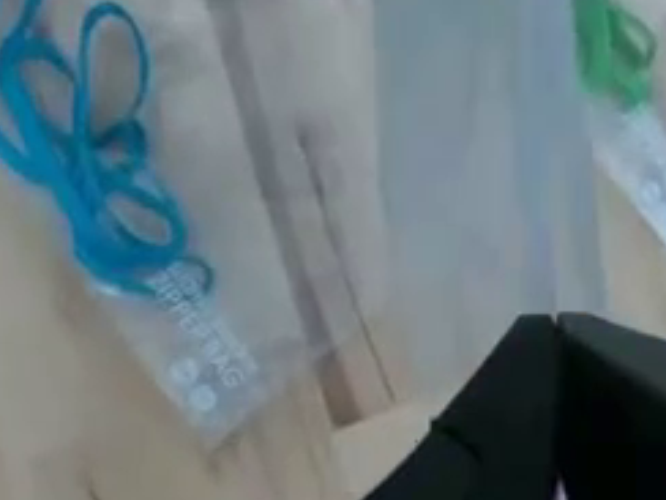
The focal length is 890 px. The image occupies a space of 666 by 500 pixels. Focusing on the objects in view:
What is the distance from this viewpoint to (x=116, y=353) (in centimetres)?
27.3

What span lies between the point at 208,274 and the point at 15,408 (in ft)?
0.21

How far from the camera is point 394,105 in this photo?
29.5 cm

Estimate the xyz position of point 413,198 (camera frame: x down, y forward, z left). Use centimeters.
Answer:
(-1.7, 29.3, -2.7)

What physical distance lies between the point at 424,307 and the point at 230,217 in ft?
0.22

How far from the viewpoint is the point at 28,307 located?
27.1 cm

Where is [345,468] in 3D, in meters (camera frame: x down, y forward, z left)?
(0.067, 0.280, -0.005)

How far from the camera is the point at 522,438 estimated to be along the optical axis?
0.07m

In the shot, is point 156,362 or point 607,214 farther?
point 607,214

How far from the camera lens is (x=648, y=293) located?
30.4 centimetres

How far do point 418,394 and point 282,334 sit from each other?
0.05 meters

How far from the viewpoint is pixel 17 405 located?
0.27 metres

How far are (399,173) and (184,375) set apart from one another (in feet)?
0.30

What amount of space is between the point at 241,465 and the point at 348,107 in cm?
11.7

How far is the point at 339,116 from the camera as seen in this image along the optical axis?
29.3cm

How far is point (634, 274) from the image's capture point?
304mm

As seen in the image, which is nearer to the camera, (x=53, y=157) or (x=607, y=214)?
(x=53, y=157)

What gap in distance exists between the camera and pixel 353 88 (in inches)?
11.61

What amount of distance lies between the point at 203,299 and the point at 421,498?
0.22 meters

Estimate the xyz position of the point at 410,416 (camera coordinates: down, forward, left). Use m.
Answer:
(0.053, 0.285, -0.026)
